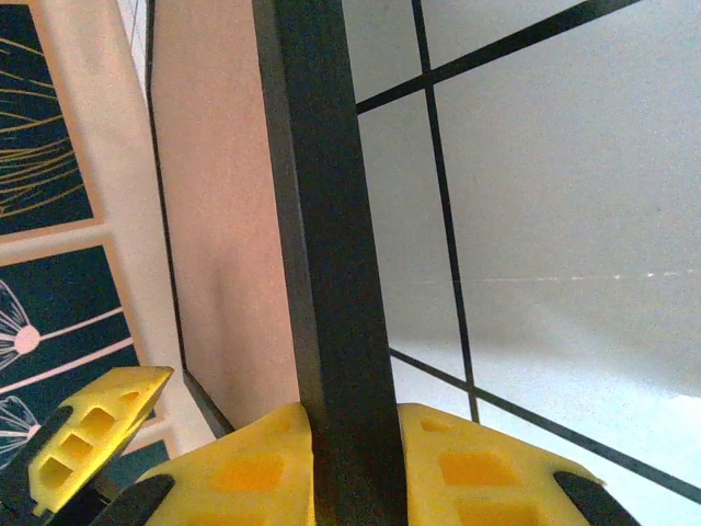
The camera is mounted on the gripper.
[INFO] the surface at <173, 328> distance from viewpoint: 28.8 inches.
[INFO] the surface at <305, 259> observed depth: 3.1 inches.
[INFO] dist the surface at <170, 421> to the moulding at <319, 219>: 30.8 inches.
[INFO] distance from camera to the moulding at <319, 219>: 3.2 inches.
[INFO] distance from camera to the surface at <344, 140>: 3.3 inches.
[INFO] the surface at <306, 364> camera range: 3.4 inches.
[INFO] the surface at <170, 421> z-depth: 29.3 inches.
